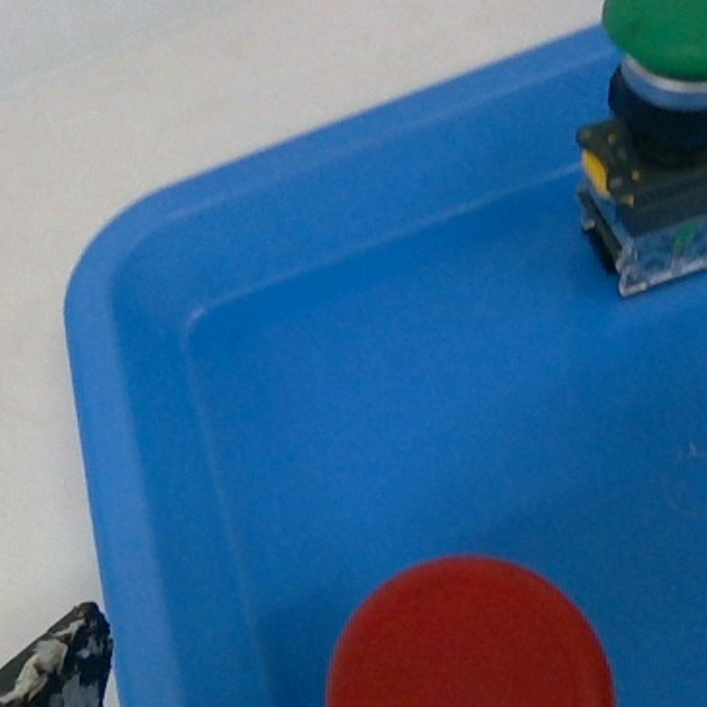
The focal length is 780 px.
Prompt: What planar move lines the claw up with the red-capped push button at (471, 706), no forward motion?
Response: To line the gripper up with the red-capped push button at (471, 706), it should move 5 millimetres right and 9 millimetres down.

